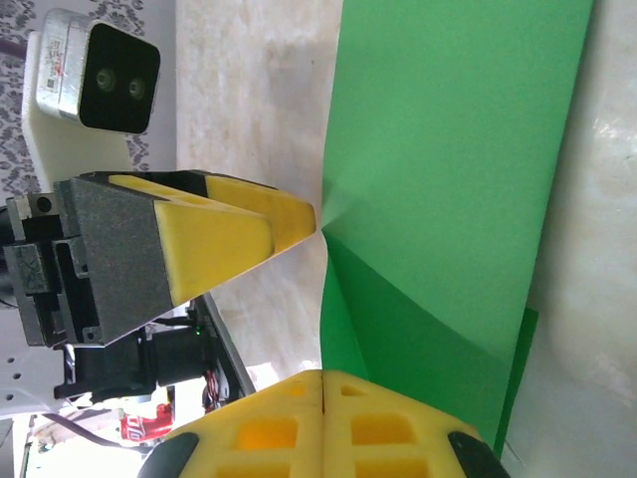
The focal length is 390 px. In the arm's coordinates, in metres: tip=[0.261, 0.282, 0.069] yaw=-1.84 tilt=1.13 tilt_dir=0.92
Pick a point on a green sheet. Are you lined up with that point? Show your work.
Green sheet: pixel (452, 94)
Where the gripper would land if lowered vertically: (466, 353)
Gap right in the image ≈ -0.010 m
Gap up in the image ≈ 0.076 m
Image right, in the arm's axes = (cos(yaw), sin(yaw)) = (cos(-1.84), sin(-1.84)) = (-0.266, -0.964)
Image up, in the arm's axes = (-sin(yaw), cos(yaw)) = (0.964, -0.266)
Move = gap right × image right + gap up × image up = -0.010 × (-0.266, -0.964) + 0.076 × (0.964, -0.266) = (0.076, -0.011) m
Target = tip + move = (0.261, 0.282) + (0.076, -0.011) = (0.337, 0.271) m
Length of the move = √(0.076² + (-0.011)²) = 0.077 m
Lined up (within 0.02 m)? 0.077 ≥ 0.02, so no
